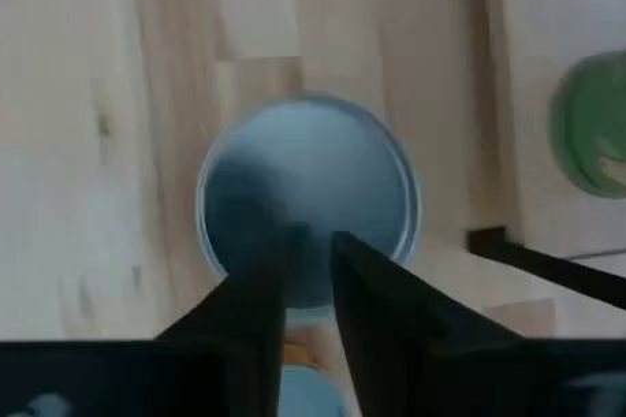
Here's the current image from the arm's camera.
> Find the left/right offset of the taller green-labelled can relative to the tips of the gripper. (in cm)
Roughly 12.4 cm to the right for the taller green-labelled can.
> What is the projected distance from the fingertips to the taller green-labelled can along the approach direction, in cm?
About 6.7 cm along the axis.
